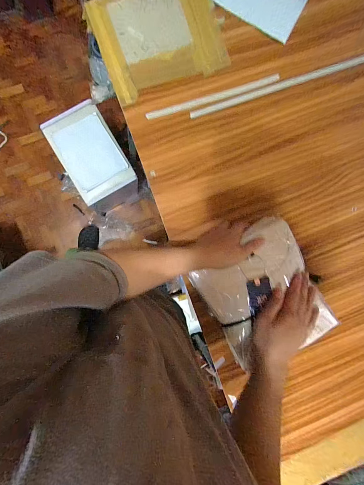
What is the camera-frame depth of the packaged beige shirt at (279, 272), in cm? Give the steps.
Edge pixels: (247, 228), (313, 343)
True size parallel to the image plane ≈ 26.7 cm
Size in the image = √((313 − 247)² + (343 − 228)²) = 133 px
Focal length ≈ 230 px
Depth = focal length × true size / size in the image = 230 × 26.7 / 133 = 46.2 cm
